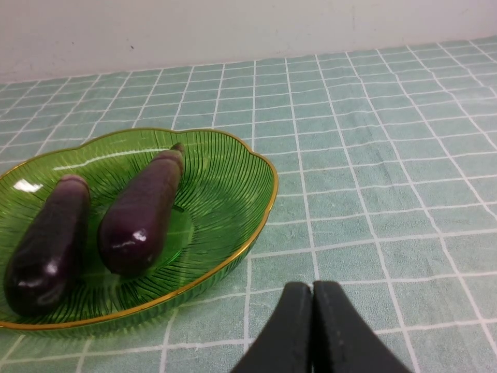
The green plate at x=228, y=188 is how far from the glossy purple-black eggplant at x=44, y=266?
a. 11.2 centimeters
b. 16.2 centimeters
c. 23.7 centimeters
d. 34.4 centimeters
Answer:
b. 16.2 centimeters
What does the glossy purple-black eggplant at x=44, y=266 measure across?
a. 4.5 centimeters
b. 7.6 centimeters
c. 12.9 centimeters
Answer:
a. 4.5 centimeters
